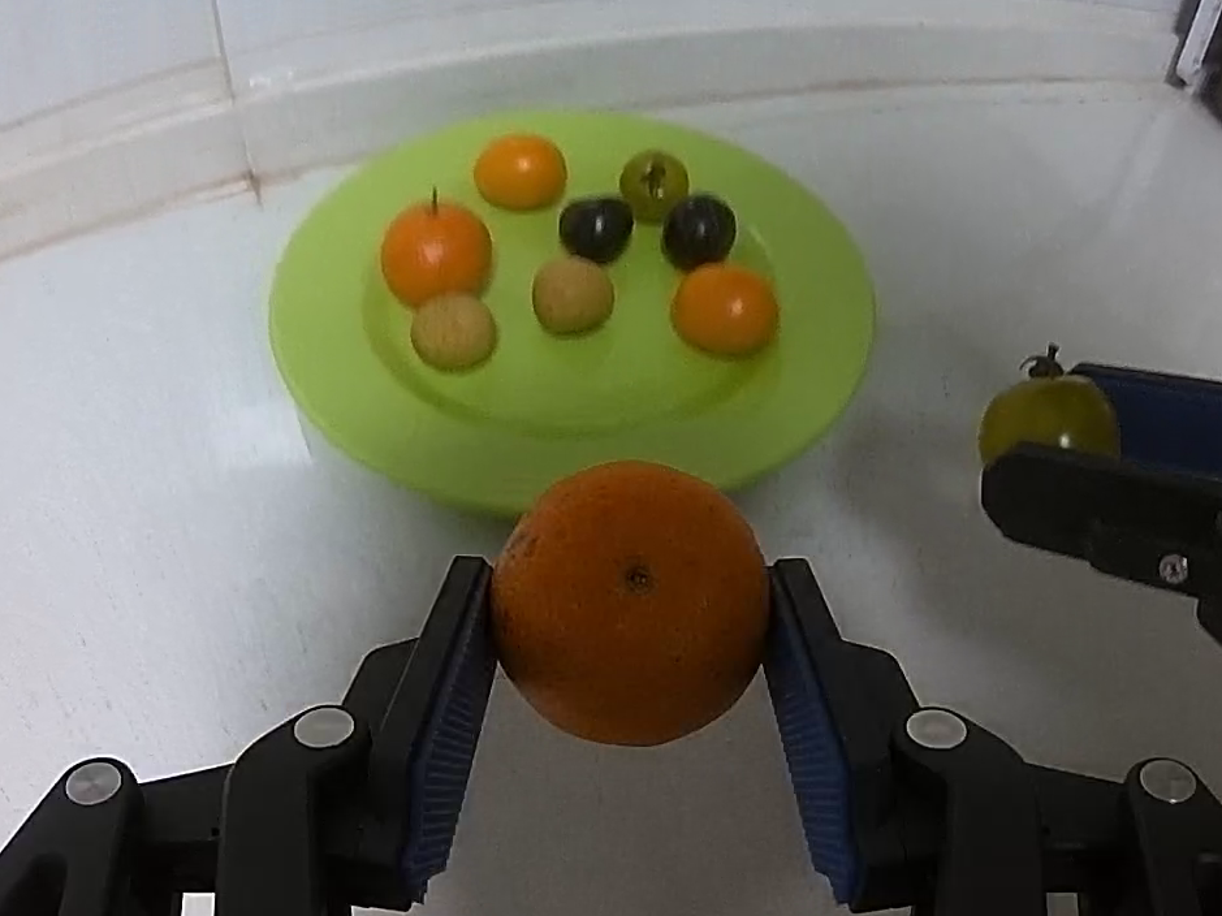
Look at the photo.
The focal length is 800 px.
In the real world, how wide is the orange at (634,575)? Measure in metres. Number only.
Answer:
0.04
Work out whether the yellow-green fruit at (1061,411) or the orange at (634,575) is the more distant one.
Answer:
yellow-green fruit
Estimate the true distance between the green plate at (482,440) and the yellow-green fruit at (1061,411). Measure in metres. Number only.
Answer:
0.16
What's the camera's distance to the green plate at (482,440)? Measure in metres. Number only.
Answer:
0.24
